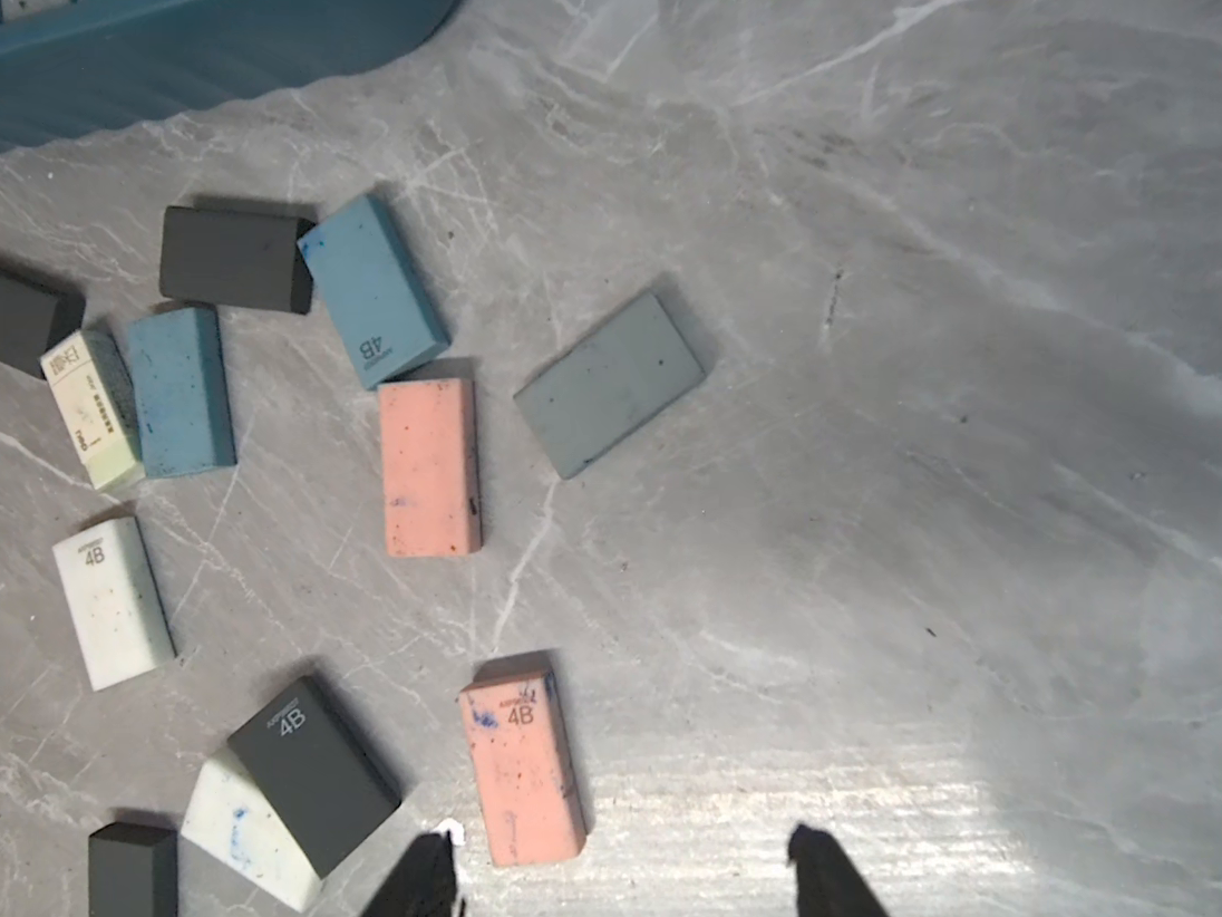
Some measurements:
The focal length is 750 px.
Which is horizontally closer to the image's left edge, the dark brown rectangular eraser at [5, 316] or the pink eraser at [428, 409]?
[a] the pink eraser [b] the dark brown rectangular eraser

[b]

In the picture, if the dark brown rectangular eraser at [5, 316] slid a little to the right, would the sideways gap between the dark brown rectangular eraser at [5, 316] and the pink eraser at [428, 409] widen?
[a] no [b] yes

[a]

